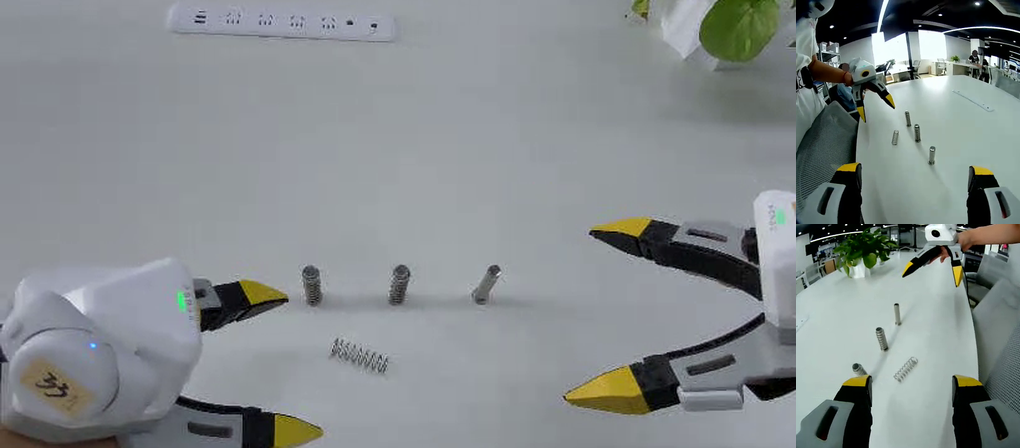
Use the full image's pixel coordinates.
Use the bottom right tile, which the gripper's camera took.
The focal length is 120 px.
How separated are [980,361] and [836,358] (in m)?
0.334

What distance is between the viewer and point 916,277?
537 millimetres

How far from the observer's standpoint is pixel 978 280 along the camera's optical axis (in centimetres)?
124.4

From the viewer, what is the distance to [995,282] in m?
1.073

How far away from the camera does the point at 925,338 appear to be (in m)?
0.260

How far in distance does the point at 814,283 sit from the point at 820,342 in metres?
0.849

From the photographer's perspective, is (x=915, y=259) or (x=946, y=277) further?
(x=946, y=277)

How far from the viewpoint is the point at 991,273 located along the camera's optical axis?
3.473 feet

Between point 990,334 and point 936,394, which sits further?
point 990,334

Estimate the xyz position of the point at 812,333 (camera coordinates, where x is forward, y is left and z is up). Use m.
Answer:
(0.273, 0.303, -0.001)

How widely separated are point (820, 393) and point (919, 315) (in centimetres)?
31.5

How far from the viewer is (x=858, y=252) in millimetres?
424

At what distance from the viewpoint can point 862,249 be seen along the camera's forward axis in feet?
1.390

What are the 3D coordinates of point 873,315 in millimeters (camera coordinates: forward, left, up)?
(324, 100, 60)

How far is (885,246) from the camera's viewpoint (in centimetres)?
51.9

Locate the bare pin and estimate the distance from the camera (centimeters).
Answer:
(897,313), 26.6 centimeters

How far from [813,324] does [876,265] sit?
0.742 meters

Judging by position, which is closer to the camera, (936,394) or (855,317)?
(936,394)

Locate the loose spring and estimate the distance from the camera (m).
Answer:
(905,368), 0.210 m
